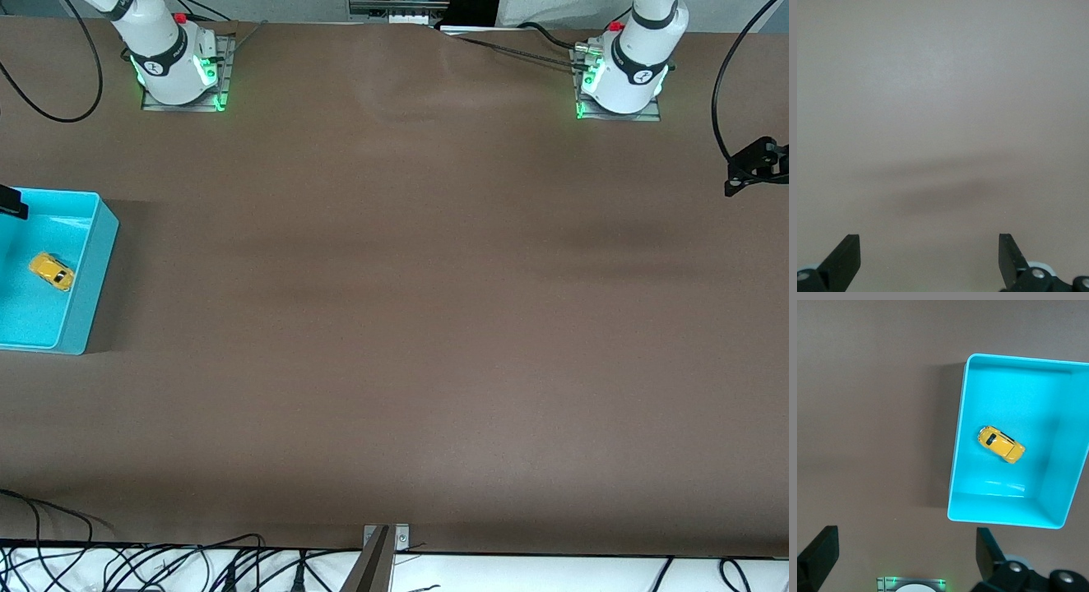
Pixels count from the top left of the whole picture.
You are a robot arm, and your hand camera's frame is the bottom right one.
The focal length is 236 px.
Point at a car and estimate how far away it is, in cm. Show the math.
Location: (1001, 443)
Endpoints: (980, 431), (1020, 457)
Span in pixels = √((1020 − 980)² + (457 − 431)²) = 48 px
True span ≈ 10.3 cm
Depth = focal length × true span / span in pixels = 236 × 10.3 / 48 = 50.6 cm
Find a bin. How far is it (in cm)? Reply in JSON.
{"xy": [996, 507], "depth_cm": 51.0}
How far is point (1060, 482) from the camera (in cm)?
47.9
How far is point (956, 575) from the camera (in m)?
0.646
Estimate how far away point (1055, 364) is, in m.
0.402
